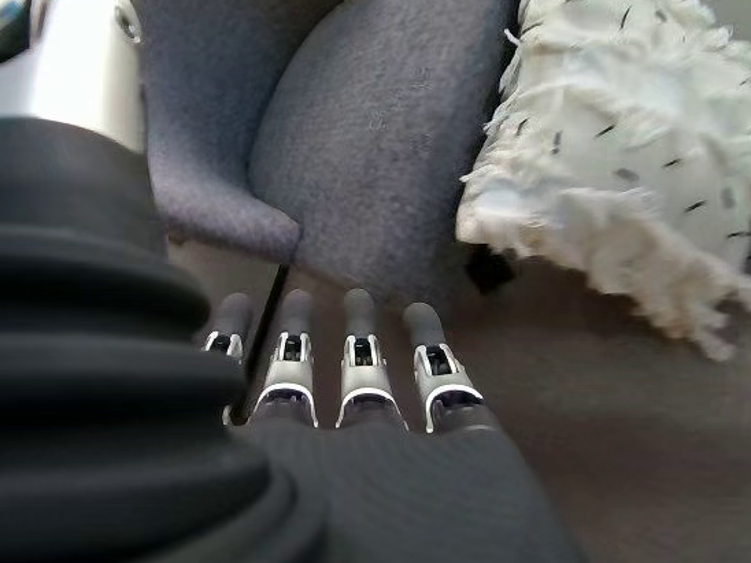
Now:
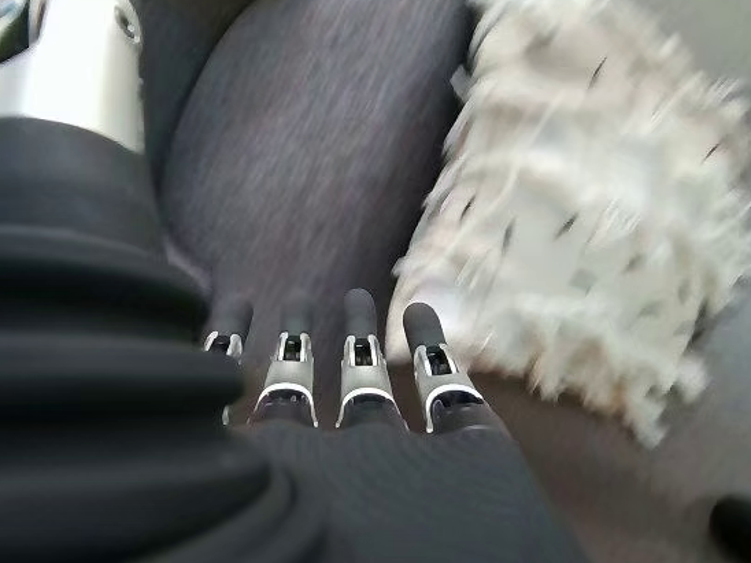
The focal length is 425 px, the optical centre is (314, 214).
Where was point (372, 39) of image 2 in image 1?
[435, 13]
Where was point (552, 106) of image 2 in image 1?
[588, 40]
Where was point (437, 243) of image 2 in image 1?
[497, 154]
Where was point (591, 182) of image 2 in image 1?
[626, 96]
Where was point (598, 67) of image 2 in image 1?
[625, 12]
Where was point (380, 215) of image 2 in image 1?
[446, 145]
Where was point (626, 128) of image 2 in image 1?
[656, 55]
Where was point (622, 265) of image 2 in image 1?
[659, 163]
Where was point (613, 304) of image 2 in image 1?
[653, 198]
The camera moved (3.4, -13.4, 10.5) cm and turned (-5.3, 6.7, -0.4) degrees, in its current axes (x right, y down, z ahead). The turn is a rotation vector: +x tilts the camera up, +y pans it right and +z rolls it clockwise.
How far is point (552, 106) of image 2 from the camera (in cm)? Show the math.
In image 1: (588, 40)
Lens distortion: too large to triangulate
Depth by eye ≈ 38.2 cm
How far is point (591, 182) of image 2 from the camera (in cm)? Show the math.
In image 1: (626, 96)
Lens distortion: too large to triangulate
Depth by eye ≈ 36.4 cm
